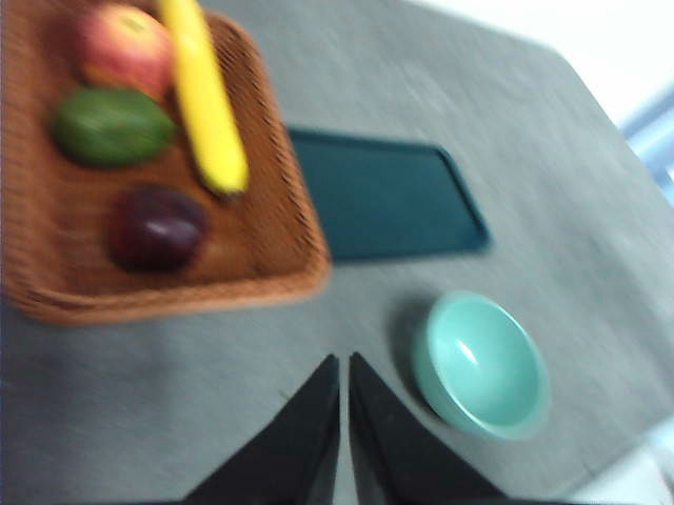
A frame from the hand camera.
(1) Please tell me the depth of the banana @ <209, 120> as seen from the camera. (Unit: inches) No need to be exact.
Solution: About 15 in.
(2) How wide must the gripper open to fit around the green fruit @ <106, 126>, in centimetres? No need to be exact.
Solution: It's about 5 cm across.
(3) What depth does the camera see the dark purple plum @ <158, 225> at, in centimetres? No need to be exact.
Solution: Approximately 30 cm.
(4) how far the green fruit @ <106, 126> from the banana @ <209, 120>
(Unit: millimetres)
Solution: Best guess: 81 mm.
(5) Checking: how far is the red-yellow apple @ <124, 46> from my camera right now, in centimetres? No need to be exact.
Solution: 35 cm, roughly.
